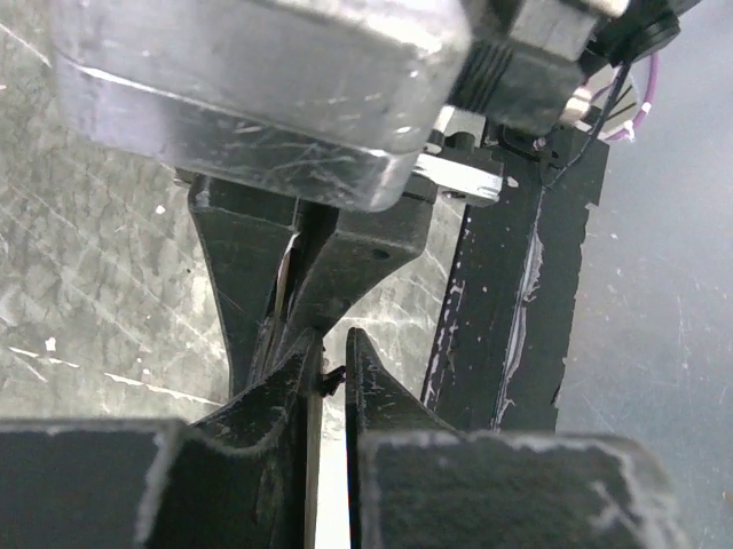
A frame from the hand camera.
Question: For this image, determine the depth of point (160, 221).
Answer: 34.2 cm.

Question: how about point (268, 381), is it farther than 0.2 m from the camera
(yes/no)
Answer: No.

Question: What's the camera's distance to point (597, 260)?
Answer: 44.4 cm.

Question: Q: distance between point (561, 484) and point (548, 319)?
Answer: 41.1 cm.

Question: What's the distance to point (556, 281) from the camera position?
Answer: 42.6 cm.

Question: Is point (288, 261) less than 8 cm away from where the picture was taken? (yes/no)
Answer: No.

